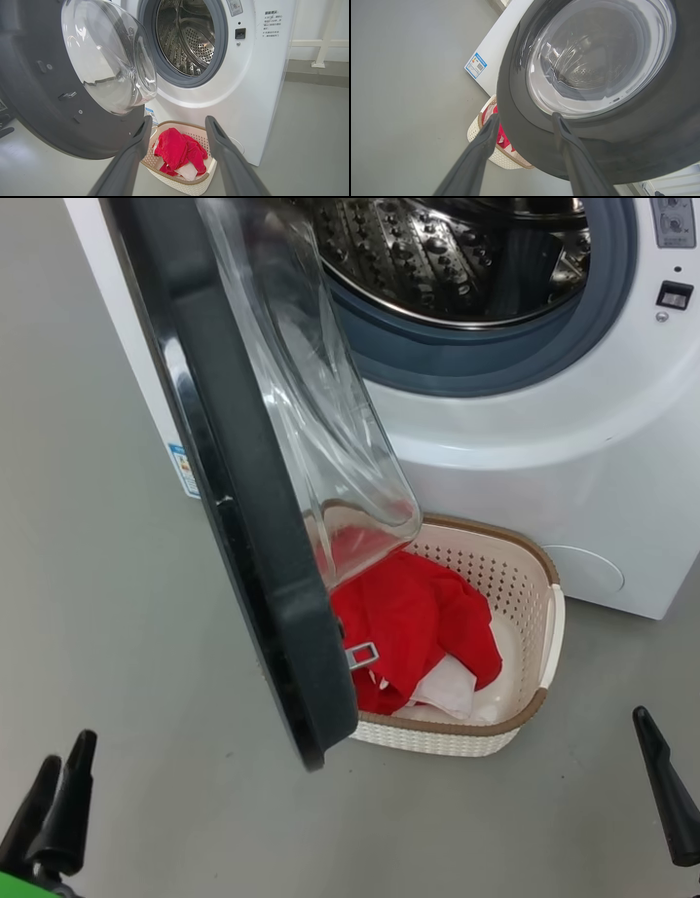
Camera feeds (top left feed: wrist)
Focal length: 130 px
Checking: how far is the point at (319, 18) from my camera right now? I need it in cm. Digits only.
73.3
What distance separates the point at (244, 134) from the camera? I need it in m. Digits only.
0.423
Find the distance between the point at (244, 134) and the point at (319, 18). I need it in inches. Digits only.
36.4
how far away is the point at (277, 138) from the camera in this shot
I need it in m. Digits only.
0.561
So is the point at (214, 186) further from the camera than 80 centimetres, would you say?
nope
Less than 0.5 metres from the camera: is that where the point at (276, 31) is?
yep
